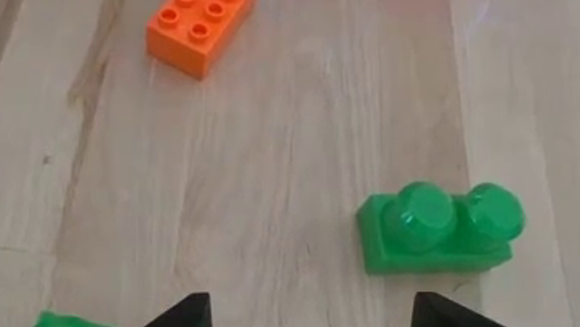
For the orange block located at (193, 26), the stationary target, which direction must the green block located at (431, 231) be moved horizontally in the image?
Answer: left
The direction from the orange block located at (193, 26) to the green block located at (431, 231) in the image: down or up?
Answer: down
